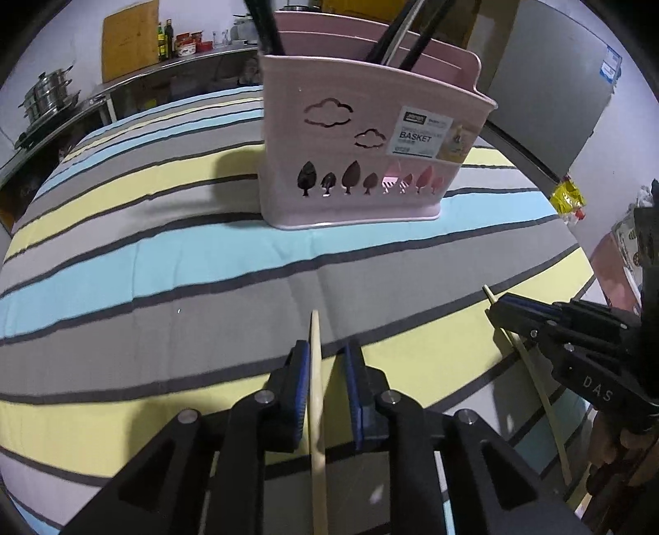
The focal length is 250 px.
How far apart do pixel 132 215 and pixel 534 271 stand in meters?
0.35

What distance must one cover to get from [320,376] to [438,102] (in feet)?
0.52

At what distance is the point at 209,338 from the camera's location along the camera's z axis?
11.8 cm

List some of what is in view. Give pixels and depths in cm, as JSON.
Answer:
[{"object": "pink basket", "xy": [354, 164], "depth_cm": 13.6}, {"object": "striped cloth", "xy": [164, 263], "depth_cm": 13.5}, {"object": "pale chopstick", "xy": [316, 370], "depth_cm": 11.5}]

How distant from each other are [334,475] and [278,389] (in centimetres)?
5.5

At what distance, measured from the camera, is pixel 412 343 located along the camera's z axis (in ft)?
0.43

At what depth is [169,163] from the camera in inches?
7.40

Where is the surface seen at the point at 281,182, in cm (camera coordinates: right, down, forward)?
(-2.6, -5.8, 13.8)

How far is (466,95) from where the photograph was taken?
9.7cm

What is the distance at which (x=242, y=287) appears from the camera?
0.14 m

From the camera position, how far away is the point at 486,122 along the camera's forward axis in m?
0.79

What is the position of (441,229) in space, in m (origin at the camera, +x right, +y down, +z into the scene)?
(0.092, -0.042, 0.183)

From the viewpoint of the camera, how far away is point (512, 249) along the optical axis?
18.7 cm

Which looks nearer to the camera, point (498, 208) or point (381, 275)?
point (381, 275)

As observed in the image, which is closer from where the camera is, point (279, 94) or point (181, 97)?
point (279, 94)

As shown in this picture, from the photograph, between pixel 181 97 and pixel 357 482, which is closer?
pixel 357 482

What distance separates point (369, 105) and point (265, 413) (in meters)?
0.14

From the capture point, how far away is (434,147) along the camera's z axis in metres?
0.13
